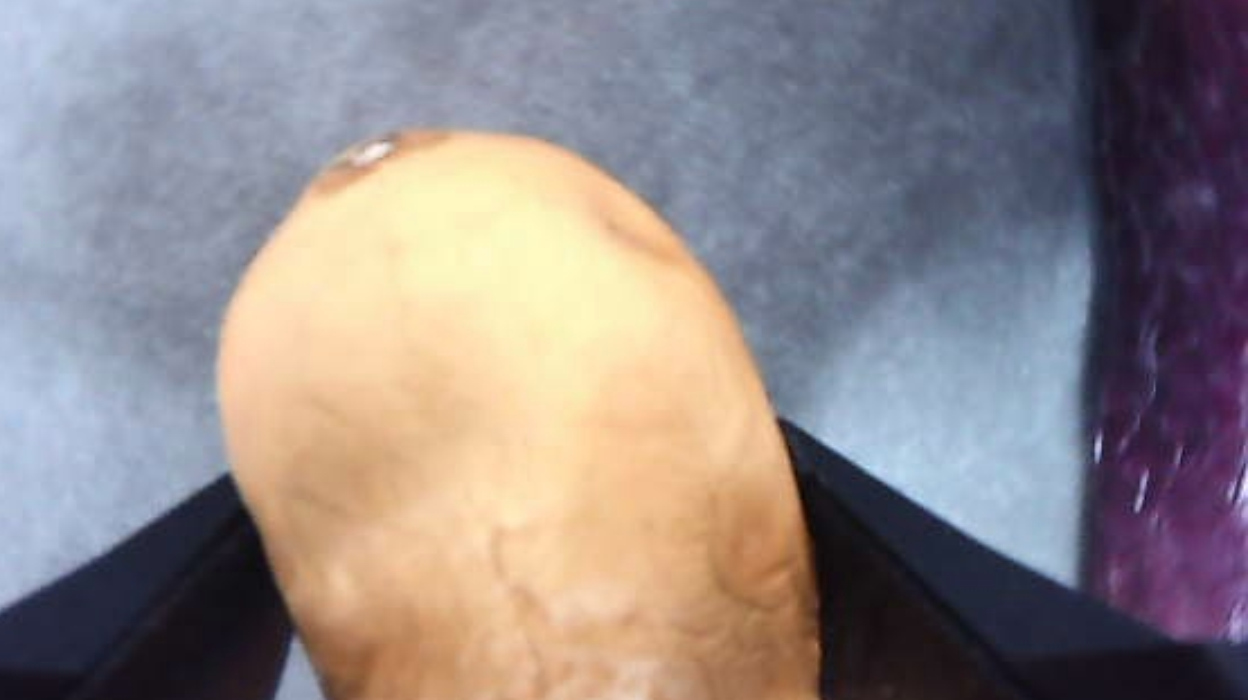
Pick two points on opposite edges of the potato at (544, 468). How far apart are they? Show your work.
Real size ≈ 5.2 cm
Endpoints: (255, 517), (777, 430)
Size in the image = √((777 - 255)² + (517 - 430)²) = 529 px
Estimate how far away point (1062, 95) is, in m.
0.16
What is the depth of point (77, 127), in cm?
13.4
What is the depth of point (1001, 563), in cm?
9.3
